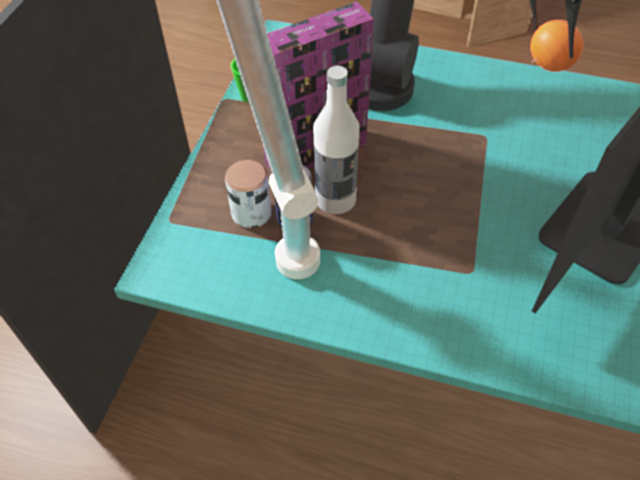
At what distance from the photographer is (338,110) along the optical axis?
109.6 cm

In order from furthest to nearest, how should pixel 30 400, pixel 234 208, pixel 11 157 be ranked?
pixel 30 400
pixel 11 157
pixel 234 208

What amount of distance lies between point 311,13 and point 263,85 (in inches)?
94.58

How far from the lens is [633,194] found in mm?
1124

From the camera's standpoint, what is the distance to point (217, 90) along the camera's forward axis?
2.790 metres

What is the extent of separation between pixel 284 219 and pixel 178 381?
3.604 feet

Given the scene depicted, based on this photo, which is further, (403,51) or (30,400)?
(30,400)

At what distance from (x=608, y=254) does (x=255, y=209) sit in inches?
24.68

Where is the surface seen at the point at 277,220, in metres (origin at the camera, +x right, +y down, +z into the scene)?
(-0.078, -0.036, 1.251)

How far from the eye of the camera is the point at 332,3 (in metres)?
3.139

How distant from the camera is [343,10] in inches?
45.58

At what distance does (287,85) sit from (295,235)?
0.258 m

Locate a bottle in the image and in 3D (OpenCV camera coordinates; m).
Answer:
(336,148), at (0.027, -0.152, 1.134)

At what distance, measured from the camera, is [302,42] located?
1.107 meters

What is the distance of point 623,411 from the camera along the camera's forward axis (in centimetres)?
103.6

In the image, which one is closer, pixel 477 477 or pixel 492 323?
pixel 492 323

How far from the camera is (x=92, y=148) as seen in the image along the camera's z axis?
1572 millimetres

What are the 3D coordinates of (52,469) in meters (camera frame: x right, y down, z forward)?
(-0.733, 0.629, 1.868)
